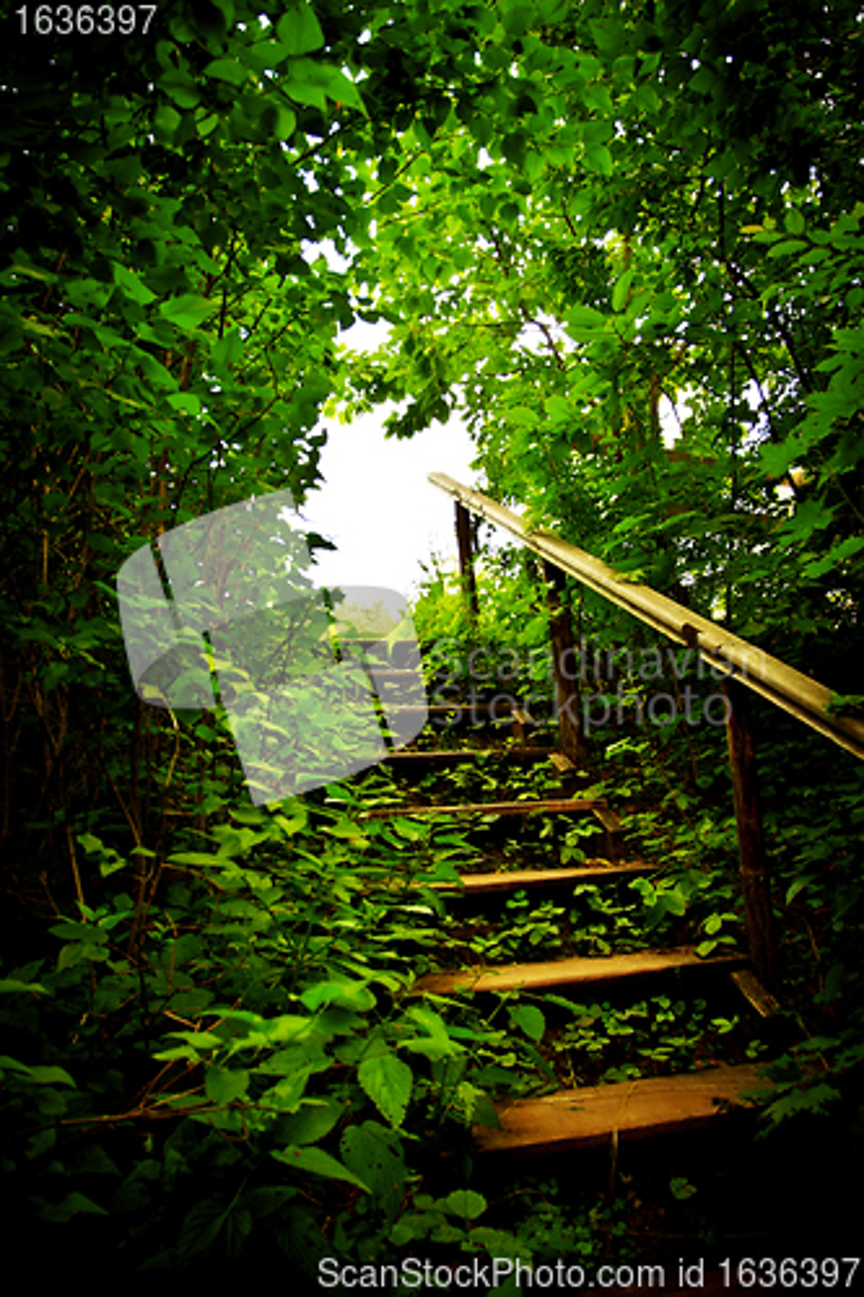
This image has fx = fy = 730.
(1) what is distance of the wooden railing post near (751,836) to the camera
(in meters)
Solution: about 1.887 m
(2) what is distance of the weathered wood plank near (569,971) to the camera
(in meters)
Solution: about 1.863 m
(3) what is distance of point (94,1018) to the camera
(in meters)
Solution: about 1.298 m
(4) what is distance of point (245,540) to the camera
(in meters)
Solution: about 1.869 m
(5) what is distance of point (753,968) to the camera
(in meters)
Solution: about 1.835 m
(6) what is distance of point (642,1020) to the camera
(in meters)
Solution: about 1.831 m
